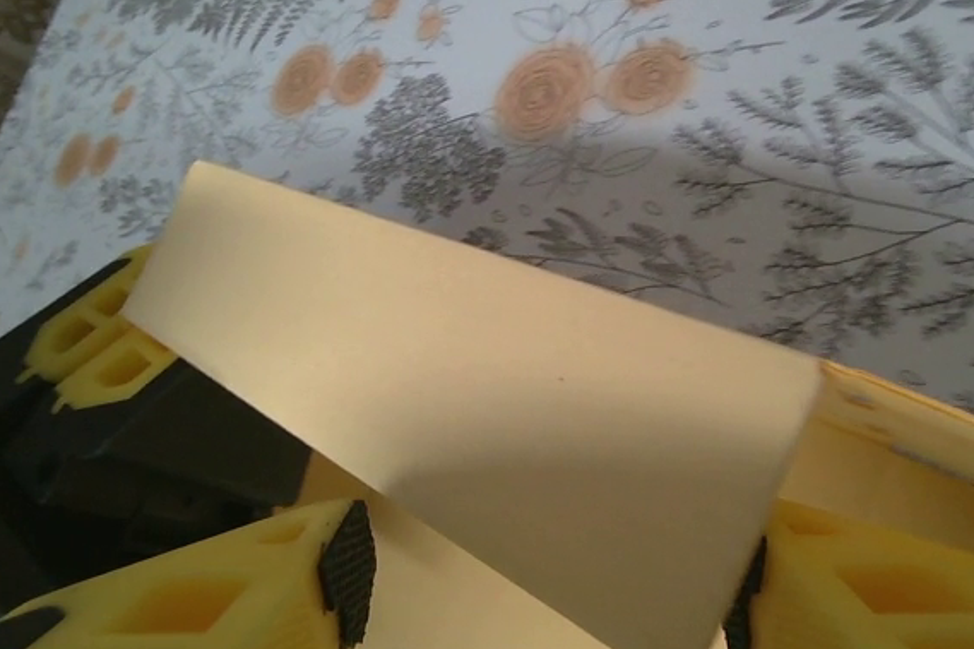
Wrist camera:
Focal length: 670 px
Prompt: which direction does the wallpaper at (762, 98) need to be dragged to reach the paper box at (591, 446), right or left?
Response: left

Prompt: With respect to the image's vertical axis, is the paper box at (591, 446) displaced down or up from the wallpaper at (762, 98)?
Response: down

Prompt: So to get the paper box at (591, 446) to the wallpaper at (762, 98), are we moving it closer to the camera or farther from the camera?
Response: farther

